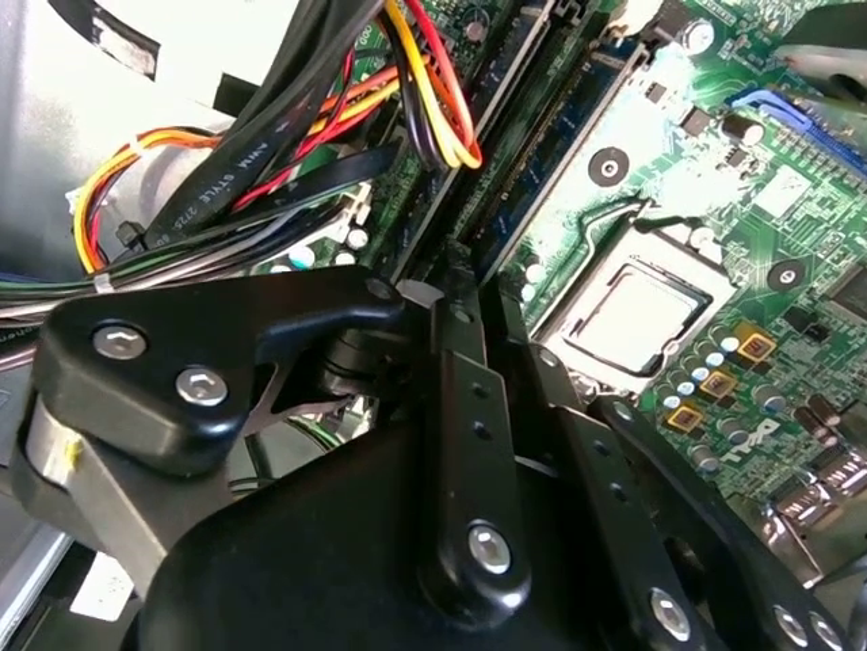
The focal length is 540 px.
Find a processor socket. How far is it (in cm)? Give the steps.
Location: (648, 292)
Opposite edges: (580, 372), (689, 247)
Apparent size = sqrt((689 - 580)^2 + (372 - 247)^2) = 166 px
Actual size ≈ 5.4 cm
Depth = focal length * actual size / apparent size = 540 * 5.4 / 166 = 17.6 cm
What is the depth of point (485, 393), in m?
0.093
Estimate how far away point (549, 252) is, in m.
0.171
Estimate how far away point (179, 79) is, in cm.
10.3
